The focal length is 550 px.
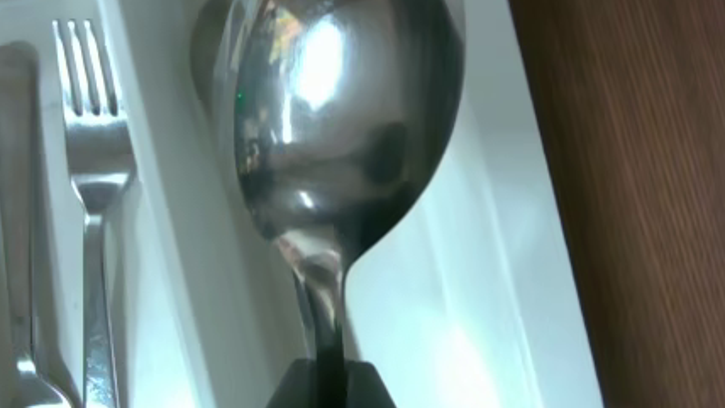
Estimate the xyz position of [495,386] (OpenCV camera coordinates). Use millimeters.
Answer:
(47, 65, 202)

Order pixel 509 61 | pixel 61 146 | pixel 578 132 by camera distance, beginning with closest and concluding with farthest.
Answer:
pixel 509 61 < pixel 61 146 < pixel 578 132

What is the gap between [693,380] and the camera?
0.762 feet

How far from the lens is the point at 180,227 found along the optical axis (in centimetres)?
17.4

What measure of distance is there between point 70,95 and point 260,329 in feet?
0.378

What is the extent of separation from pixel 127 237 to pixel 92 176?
1.04 inches

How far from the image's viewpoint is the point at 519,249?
0.566 feet

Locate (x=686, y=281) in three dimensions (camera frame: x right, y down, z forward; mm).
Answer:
(131, 31, 231)

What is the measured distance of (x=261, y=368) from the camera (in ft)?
0.690

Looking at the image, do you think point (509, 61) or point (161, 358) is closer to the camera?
point (509, 61)

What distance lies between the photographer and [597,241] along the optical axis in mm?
227

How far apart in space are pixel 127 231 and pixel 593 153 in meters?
0.186

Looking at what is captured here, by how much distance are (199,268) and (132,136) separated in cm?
4.8

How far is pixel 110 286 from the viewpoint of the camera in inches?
8.07

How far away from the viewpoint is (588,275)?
0.744 ft

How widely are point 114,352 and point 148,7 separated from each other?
128 mm

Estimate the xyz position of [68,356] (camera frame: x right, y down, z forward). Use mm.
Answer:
(-113, 59, 205)

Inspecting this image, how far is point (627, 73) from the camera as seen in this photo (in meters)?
0.227

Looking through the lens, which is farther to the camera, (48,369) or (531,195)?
(48,369)

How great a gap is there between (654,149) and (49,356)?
25.3cm

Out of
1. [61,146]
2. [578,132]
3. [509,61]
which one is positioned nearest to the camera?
[509,61]

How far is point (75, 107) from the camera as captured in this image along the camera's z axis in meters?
0.199

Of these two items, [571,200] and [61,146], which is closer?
[61,146]
